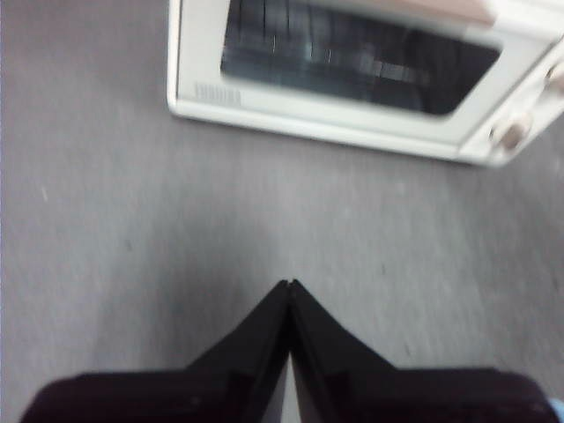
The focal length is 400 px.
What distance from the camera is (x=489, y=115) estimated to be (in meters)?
0.390

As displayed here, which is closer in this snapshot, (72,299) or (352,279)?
(72,299)

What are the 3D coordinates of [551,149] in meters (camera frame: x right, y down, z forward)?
(0.359, -0.086, 0.550)

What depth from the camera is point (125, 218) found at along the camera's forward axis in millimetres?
331

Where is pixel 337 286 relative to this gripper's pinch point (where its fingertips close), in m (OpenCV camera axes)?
(0.042, 0.035, 0.224)

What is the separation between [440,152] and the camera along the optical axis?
43.4 cm

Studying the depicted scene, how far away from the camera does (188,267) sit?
0.322 metres

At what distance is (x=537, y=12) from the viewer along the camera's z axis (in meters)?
0.301

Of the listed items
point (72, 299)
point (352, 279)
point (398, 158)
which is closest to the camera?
point (72, 299)

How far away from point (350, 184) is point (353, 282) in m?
0.112

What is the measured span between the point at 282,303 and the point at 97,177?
290mm

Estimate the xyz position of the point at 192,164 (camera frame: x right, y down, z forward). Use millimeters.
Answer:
(-91, -45, 380)

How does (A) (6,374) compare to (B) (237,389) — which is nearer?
(B) (237,389)

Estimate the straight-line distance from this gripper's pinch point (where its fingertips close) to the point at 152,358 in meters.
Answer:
0.196

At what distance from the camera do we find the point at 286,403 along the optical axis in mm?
285

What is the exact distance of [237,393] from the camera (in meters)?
0.062

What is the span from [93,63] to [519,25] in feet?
1.287

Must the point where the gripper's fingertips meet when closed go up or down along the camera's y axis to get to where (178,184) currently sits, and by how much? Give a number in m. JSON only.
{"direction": "up", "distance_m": 0.055}

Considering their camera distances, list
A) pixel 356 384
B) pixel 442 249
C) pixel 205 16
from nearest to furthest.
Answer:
pixel 356 384, pixel 205 16, pixel 442 249

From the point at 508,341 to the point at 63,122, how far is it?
448mm

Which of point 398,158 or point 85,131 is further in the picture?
point 398,158

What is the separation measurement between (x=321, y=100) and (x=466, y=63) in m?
0.128

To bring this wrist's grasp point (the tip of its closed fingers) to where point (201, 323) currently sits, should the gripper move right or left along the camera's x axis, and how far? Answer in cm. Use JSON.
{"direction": "left", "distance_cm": 6.6}

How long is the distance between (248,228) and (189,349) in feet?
0.373

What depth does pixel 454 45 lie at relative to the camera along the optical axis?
32.9cm

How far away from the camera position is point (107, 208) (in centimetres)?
33.2

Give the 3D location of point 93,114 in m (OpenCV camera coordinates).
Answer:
(-0.184, -0.093, 0.381)
